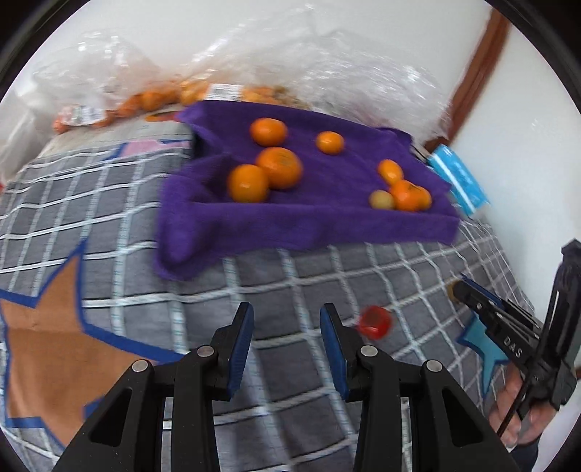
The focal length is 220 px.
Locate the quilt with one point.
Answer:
(91,232)

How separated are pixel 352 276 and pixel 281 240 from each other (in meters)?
0.065

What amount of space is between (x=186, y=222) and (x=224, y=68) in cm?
31.3

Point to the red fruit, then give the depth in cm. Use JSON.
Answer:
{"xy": [374, 322], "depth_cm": 14.1}

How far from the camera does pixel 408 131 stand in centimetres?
42.0

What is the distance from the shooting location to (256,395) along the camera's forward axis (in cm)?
10.5

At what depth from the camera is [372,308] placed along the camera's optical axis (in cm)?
14.7

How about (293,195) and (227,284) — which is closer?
(227,284)

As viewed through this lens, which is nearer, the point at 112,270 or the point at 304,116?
the point at 112,270

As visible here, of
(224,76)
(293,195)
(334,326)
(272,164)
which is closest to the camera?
(334,326)

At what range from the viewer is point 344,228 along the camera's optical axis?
17.4 cm

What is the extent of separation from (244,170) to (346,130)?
23.2cm

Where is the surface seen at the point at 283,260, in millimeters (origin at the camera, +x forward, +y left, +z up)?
(166, 2, -6)

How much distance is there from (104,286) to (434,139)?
837 millimetres

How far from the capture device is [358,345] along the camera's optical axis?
82mm

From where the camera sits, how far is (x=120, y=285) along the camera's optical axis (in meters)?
0.116

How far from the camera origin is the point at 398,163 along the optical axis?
1.044ft

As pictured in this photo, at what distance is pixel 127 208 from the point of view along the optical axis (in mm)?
150

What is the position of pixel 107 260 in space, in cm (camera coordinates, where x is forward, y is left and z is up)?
(12.2, 12.7, -0.6)
